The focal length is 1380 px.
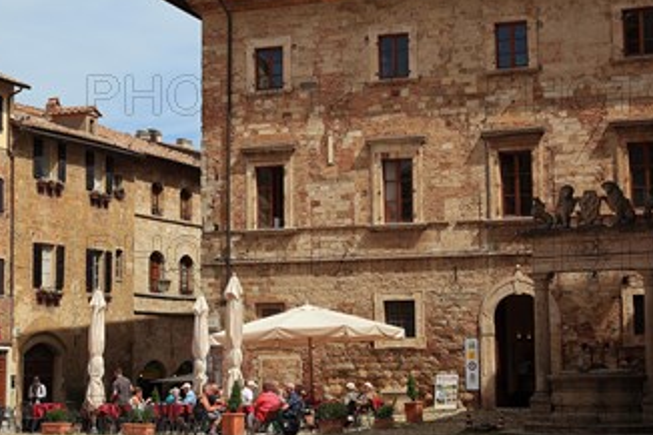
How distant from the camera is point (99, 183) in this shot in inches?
1745

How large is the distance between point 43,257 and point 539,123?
17468 mm

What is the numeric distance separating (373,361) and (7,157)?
14.2 metres

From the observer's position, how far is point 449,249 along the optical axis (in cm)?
3160

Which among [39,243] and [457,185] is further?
[39,243]

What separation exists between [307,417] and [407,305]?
17.9ft

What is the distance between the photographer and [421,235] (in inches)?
1254

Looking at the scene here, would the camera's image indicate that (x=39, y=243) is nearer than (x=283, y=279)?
No

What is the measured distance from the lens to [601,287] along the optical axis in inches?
1180

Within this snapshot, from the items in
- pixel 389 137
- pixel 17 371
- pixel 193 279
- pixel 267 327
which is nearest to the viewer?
pixel 267 327

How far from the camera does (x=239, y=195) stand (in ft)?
110

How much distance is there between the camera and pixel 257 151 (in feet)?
110

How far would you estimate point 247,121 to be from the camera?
110 ft

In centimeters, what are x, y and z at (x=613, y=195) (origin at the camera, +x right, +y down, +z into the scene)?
(500, -39, 2426)

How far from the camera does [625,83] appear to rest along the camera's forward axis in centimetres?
3052

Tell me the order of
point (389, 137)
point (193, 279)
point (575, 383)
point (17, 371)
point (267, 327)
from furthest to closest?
point (193, 279), point (17, 371), point (389, 137), point (267, 327), point (575, 383)

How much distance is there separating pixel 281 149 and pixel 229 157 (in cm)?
141

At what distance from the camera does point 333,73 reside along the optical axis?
108ft

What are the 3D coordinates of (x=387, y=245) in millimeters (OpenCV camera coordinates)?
(1411, 645, 32115)

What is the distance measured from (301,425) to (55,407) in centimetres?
471

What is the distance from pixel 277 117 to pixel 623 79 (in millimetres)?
8268

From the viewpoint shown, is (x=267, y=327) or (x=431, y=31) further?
(x=431, y=31)

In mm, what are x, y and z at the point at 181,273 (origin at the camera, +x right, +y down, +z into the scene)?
(-5129, 1979, 48827)
